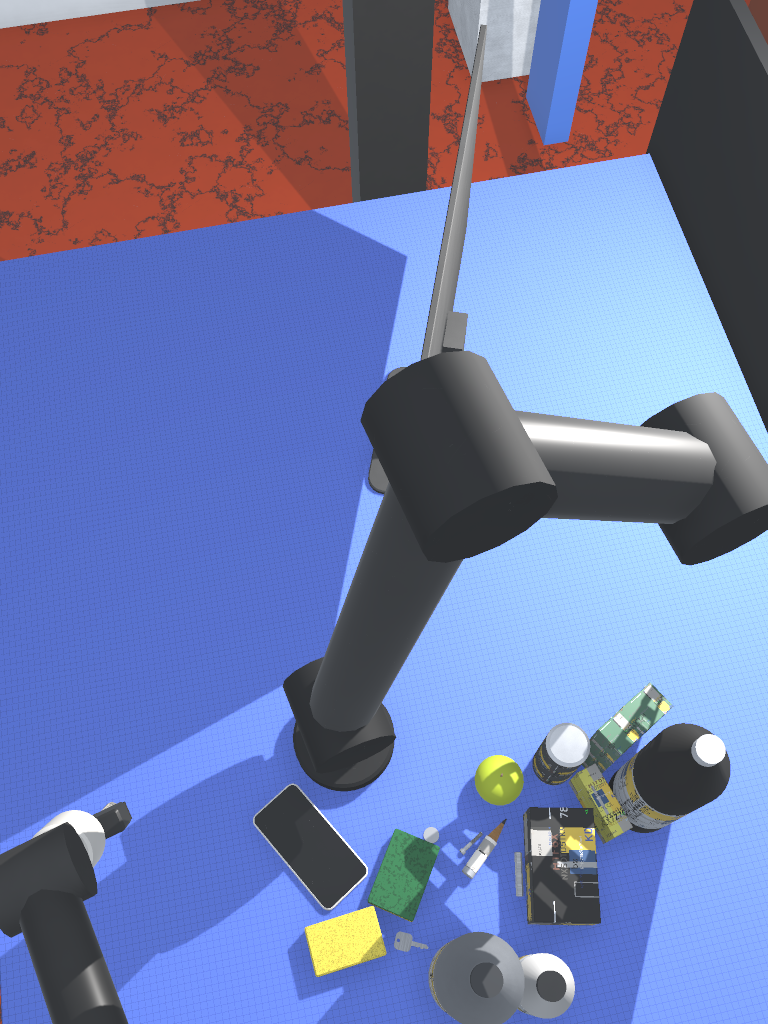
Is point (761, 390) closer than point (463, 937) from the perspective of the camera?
No

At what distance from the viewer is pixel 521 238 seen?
1676 mm

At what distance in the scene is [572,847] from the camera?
1.206 metres

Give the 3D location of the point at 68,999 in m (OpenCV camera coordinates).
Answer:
(-0.263, 0.407, 0.835)

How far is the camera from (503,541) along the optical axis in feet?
2.347

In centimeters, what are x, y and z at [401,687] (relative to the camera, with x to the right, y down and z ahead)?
(2.4, 23.8, 135.7)

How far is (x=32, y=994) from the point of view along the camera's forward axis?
1203mm

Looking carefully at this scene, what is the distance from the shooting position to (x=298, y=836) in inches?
49.97

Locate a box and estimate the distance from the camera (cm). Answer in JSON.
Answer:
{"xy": [600, 802], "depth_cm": 122.4}

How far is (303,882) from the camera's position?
4.089 feet

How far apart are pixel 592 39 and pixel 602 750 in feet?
8.252

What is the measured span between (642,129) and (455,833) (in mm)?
2277

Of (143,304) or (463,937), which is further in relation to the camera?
(143,304)

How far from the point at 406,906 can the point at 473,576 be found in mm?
451

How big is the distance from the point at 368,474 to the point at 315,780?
0.452 metres

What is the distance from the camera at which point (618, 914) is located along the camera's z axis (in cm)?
123.6

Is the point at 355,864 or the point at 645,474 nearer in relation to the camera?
the point at 645,474

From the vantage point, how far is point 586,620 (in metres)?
1.395
